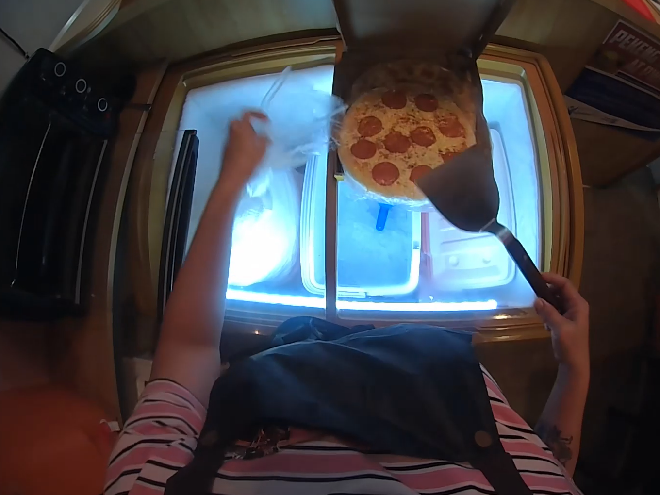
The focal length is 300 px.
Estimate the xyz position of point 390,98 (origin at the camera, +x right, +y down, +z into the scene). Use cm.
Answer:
(10.1, -25.9, 46.7)

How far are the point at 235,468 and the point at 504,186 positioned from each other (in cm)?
76.5

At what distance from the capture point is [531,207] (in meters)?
0.54

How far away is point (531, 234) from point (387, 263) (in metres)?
0.48

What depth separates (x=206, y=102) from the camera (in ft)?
2.20

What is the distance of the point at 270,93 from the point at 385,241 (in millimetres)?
657

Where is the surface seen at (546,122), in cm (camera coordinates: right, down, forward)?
(43.5, -25.6, 45.0)

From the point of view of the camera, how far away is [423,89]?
45.4 cm

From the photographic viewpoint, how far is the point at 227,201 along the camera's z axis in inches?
13.47

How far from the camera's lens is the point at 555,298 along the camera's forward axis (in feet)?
0.95

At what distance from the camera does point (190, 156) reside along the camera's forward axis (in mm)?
520

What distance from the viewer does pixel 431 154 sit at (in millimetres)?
438

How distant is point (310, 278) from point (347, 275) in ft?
0.73

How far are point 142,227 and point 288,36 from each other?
0.54 m

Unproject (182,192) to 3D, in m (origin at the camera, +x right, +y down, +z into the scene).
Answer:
(-0.282, -0.102, 0.513)

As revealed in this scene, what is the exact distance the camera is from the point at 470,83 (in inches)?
18.58

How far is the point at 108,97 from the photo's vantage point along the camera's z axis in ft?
1.77

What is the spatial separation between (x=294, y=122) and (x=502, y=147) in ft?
1.87
